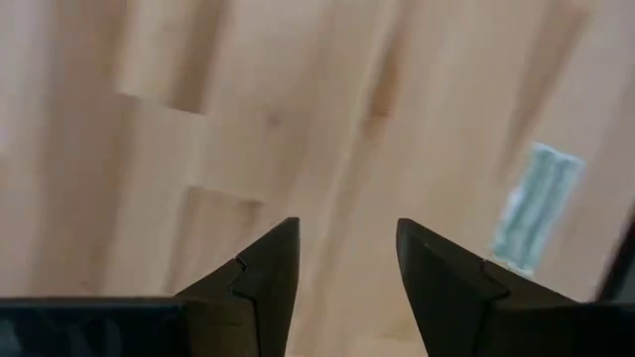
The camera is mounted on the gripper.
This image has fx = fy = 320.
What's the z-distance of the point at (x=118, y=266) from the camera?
It's about 7.2in away.
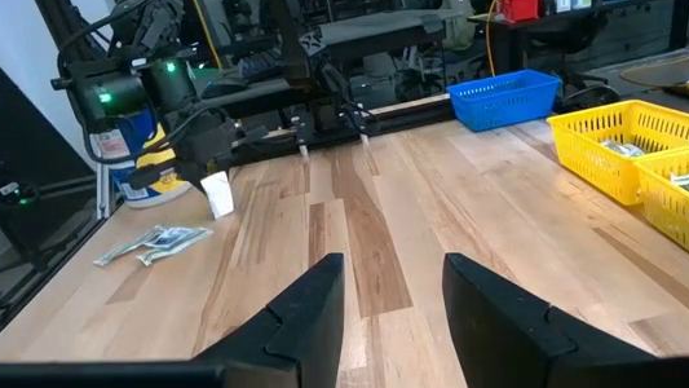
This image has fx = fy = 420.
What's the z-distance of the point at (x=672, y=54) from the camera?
It's about 139.7in away.
